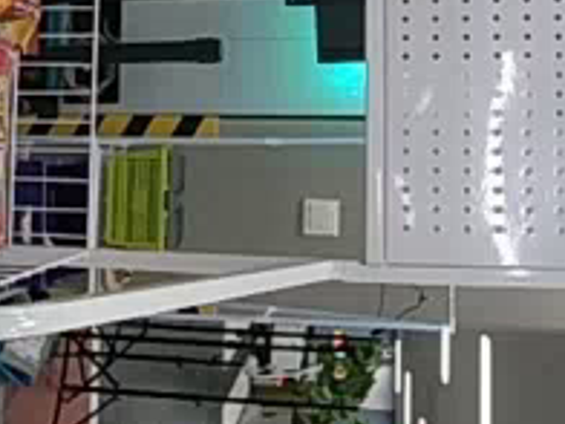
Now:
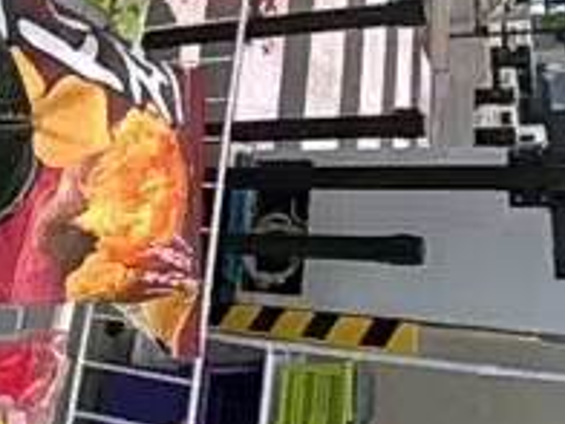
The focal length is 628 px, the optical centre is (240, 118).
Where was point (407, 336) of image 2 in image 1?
[210, 126]
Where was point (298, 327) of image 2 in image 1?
[119, 128]
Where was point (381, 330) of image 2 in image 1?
[189, 125]
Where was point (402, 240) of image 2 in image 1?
[203, 43]
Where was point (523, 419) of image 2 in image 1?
[297, 177]
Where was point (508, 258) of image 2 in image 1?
[288, 57]
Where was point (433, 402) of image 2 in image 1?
[231, 174]
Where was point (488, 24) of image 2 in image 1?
out of view
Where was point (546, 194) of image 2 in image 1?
out of view
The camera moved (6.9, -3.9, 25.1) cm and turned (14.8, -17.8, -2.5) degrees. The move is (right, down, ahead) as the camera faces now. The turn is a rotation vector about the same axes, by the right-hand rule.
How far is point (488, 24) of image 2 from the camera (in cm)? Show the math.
In image 1: out of view, so can't triangulate
Depth by eye ~ 811.5 cm
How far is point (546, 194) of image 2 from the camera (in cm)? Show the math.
In image 1: out of view, so can't triangulate
Depth by eye ~ 114.5 cm
